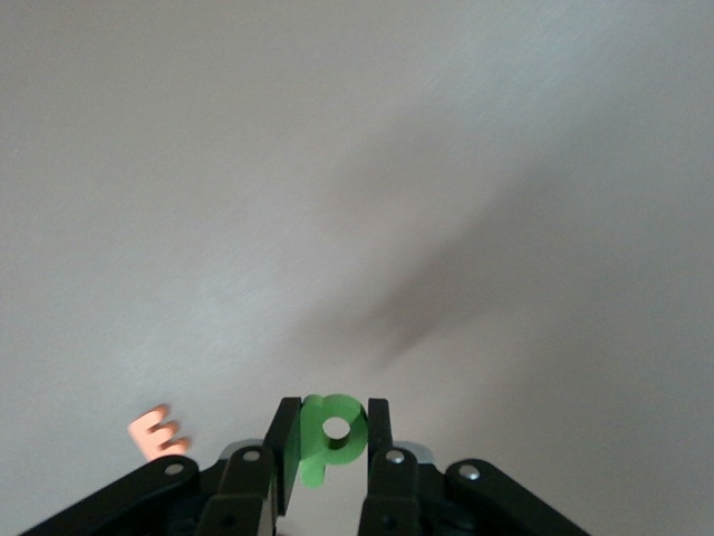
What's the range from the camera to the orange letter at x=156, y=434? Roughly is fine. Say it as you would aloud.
Two hundred forty-one millimetres
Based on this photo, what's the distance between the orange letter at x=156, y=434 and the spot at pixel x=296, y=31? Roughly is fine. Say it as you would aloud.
Two hundred thirty-five millimetres
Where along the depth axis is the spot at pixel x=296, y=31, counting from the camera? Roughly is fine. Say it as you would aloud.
Two hundred thirty-two millimetres
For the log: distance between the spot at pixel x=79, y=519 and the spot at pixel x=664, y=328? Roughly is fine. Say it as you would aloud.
Two hundred seventy-seven millimetres
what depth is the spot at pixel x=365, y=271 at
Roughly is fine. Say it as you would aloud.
Two hundred forty-one millimetres
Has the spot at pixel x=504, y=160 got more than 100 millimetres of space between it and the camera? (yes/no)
Yes
